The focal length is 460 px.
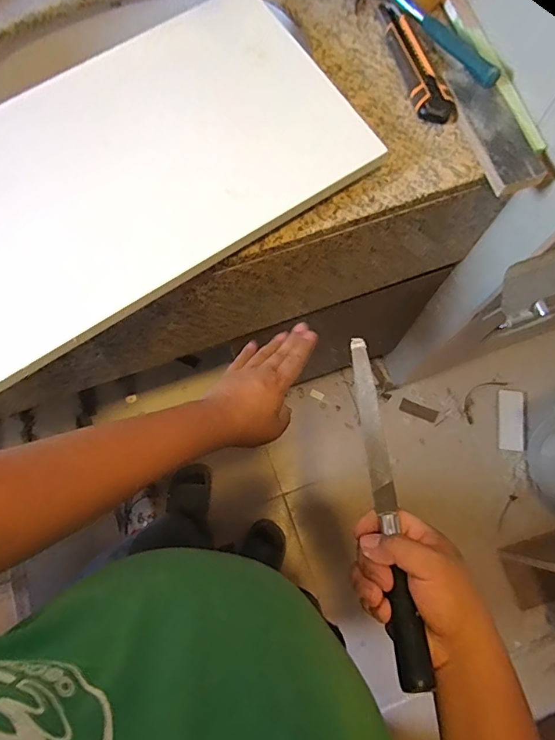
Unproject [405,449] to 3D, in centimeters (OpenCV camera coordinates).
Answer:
(39.5, 24.7, 140.9)

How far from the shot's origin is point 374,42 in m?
0.641

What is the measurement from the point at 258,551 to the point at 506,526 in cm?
72.9

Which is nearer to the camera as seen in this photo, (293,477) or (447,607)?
(447,607)

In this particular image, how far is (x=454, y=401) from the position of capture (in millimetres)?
1404

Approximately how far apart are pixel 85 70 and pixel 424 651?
0.718 meters

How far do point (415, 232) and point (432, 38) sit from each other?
24.7cm

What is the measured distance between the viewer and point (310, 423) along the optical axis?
4.665 ft

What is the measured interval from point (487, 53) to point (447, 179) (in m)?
0.190

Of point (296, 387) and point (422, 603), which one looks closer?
point (422, 603)

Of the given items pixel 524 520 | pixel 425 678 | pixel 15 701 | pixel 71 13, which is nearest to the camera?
pixel 15 701

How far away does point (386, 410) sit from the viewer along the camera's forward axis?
4.638 feet

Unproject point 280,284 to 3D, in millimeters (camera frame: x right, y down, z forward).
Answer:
(4, -121, 664)

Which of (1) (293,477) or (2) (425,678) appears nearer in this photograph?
(2) (425,678)

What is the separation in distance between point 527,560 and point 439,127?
1.006 meters

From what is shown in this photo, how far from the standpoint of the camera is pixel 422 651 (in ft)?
1.055

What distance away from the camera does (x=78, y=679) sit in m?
0.217

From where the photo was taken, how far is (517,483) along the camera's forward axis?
1.341m

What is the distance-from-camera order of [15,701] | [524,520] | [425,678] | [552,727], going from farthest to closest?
[524,520] → [552,727] → [425,678] → [15,701]

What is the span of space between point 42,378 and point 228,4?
55.1cm

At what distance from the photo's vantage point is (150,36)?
0.605 meters

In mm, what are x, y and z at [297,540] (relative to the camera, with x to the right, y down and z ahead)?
(58, 493, 1299)

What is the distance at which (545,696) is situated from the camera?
117.5cm
